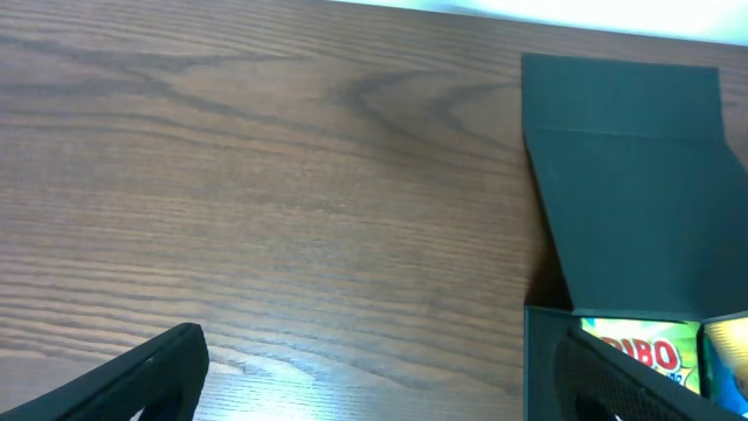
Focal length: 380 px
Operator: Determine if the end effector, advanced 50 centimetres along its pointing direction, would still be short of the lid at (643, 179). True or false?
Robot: false
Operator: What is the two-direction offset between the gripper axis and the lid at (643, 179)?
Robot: 23.3 centimetres right; 4.8 centimetres down
